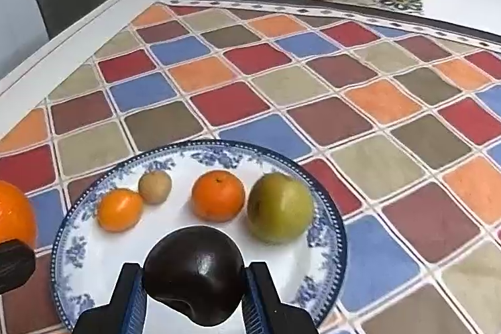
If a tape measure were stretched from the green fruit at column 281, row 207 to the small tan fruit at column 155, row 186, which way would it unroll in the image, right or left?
Left
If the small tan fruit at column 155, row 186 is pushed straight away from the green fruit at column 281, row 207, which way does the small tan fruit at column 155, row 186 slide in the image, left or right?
Left
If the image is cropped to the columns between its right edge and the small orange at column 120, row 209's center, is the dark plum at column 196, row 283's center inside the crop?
Yes
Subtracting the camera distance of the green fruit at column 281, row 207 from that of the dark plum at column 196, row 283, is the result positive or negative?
Negative
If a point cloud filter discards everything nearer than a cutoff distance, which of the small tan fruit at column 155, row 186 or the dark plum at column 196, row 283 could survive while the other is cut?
The small tan fruit
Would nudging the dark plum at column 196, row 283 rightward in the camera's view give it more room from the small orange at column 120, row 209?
Yes
